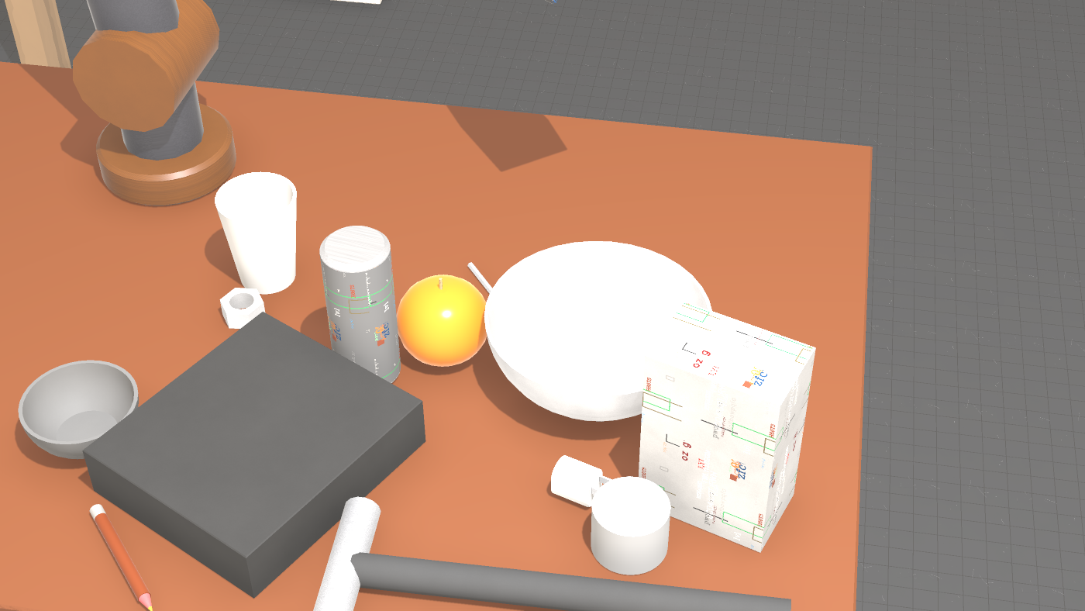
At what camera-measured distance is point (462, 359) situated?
4.224 feet

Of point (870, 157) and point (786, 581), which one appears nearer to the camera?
point (786, 581)

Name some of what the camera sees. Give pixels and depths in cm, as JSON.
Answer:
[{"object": "box", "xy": [724, 422], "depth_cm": 110.3}, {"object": "plug", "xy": [576, 480], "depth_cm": 118.5}]

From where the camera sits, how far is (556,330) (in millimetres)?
1327

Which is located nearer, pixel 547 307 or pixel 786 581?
pixel 786 581

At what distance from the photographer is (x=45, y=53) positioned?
2.781 metres

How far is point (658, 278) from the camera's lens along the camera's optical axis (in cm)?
131.7

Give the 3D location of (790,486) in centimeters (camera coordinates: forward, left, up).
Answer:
(118.9, -18.2, -13.3)

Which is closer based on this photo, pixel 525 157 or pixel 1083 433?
pixel 525 157

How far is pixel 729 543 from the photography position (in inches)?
46.31

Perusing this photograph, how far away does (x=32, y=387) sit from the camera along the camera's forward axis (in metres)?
1.243

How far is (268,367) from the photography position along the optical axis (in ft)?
4.091

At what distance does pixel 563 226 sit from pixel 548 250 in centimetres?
13.3

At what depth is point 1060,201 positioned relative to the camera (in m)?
2.608

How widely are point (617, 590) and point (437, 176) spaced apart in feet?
1.700

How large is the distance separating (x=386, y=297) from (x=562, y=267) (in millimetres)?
165

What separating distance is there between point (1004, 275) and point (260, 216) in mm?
1443

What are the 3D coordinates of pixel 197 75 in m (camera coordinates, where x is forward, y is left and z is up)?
(1.431, 0.304, 0.203)
